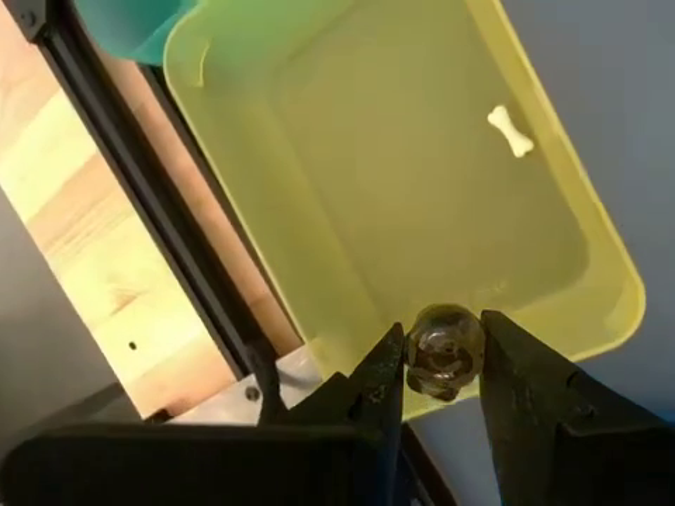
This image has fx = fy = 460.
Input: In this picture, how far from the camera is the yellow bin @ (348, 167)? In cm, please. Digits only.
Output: 24.1
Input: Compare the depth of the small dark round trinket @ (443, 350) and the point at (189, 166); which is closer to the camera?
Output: small dark round trinket @ (443, 350)
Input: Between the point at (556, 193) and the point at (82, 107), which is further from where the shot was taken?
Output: point at (82, 107)
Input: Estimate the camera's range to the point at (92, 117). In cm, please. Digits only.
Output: 28.8
